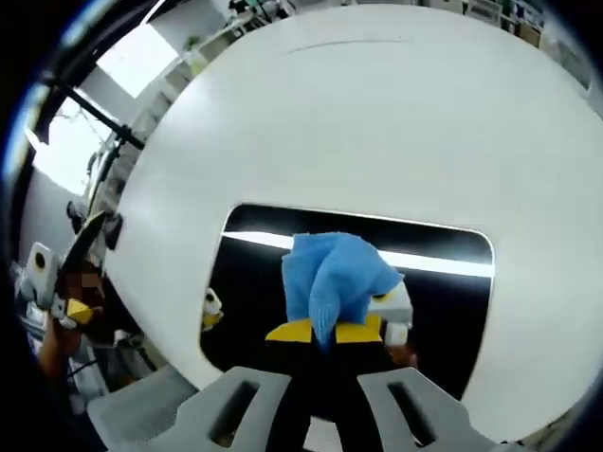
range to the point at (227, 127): 26.2cm
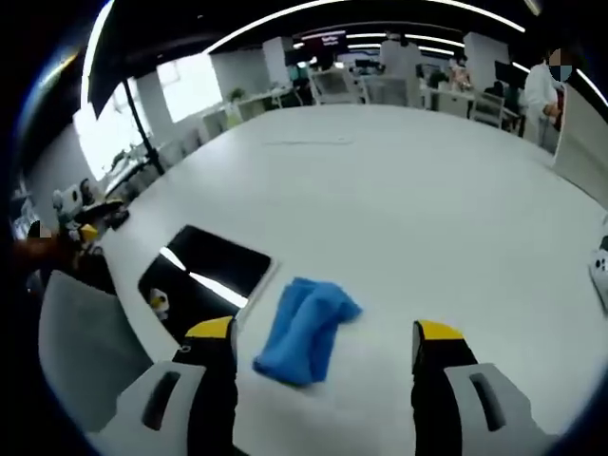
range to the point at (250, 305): 20.0cm
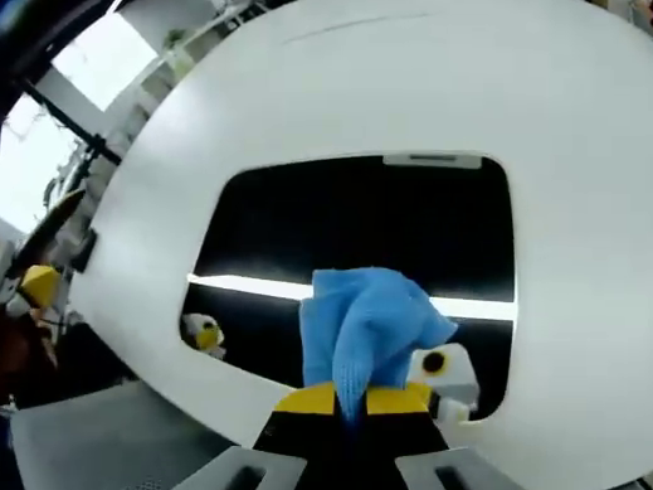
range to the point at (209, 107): 37.7cm
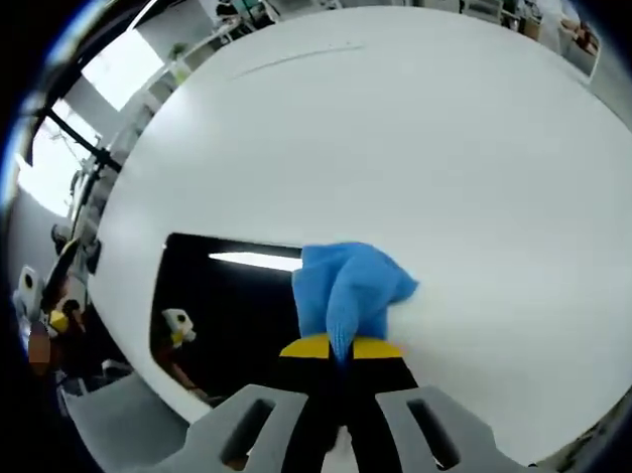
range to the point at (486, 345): 9.5cm
